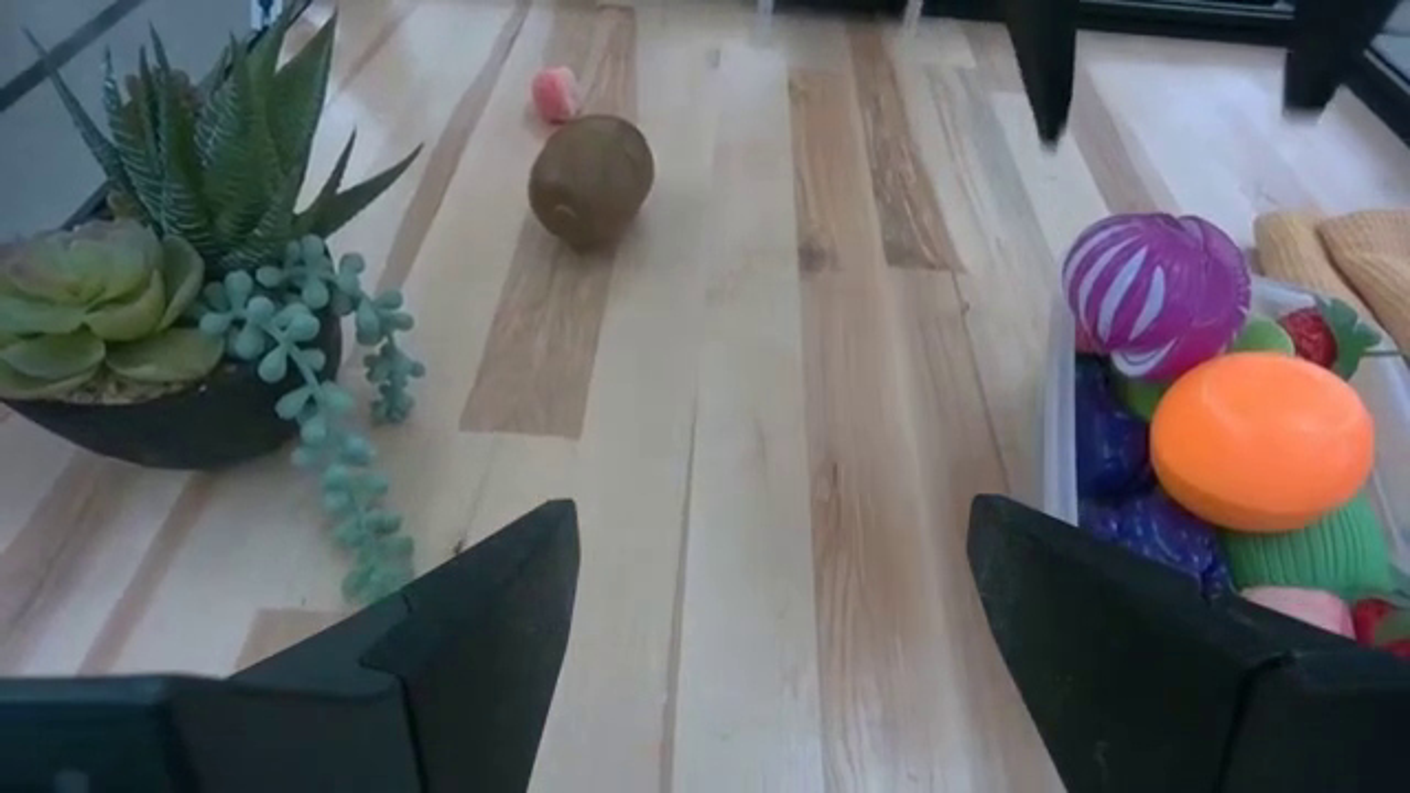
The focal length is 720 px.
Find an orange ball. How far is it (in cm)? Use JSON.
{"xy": [1261, 426], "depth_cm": 19.2}
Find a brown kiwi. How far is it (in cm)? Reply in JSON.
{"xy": [595, 166], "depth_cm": 31.4}
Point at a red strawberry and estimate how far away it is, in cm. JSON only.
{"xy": [1333, 340], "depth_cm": 25.2}
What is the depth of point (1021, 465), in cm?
27.9
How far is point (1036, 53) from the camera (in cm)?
20.1
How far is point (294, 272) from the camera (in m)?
0.224
